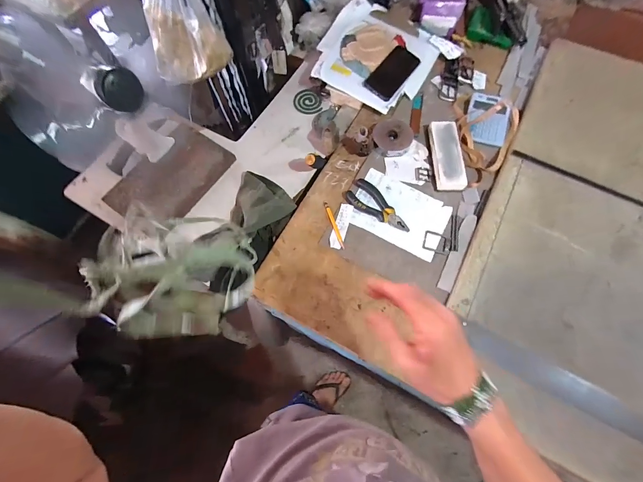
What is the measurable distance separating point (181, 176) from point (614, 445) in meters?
1.005

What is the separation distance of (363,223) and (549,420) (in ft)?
1.592

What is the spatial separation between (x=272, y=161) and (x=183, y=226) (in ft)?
0.892

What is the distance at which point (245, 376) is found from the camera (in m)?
1.473

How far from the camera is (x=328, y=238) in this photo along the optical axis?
2.074 feet

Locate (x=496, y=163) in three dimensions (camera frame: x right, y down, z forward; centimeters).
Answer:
(41.9, -18.5, 69.4)

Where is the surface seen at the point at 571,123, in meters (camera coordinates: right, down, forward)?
(0.621, -0.291, 0.723)

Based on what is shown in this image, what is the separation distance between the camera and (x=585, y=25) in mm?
996

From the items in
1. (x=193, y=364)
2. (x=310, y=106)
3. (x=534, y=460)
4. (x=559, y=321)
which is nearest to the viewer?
(x=534, y=460)

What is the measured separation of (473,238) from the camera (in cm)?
62.4

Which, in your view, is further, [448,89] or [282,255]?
[448,89]

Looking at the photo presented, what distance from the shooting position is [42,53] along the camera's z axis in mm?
1248

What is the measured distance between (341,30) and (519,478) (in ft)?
3.130

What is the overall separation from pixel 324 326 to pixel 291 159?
429 millimetres

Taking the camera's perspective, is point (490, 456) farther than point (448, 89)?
No

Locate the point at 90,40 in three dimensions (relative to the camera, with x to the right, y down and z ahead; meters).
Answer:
(-0.883, -0.767, 1.104)

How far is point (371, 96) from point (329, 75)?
12.3 cm

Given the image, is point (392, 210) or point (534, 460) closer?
point (534, 460)

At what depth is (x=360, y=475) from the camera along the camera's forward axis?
0.283 metres

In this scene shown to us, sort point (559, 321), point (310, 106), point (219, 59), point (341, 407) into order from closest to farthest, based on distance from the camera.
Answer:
point (559, 321) → point (219, 59) → point (310, 106) → point (341, 407)

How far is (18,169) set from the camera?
4.189 ft

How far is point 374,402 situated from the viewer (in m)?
1.189

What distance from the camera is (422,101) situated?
0.772 meters
